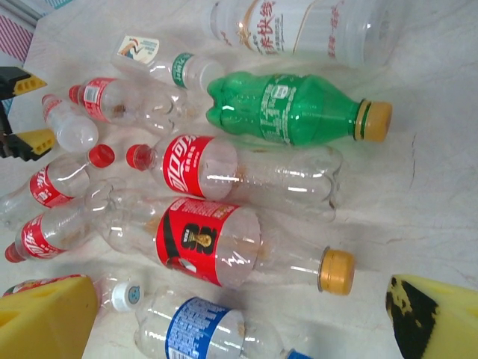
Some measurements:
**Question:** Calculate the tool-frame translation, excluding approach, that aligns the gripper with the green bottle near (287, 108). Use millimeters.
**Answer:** 39 right, 21 up

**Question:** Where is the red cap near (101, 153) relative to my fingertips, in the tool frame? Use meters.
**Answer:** 0.180 left, 0.067 down, 0.294 forward

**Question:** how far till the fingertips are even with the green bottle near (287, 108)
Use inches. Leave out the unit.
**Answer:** 6.4

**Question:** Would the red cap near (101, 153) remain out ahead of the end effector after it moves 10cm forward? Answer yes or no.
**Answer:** Yes

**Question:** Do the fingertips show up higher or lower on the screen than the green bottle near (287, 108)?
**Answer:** Lower

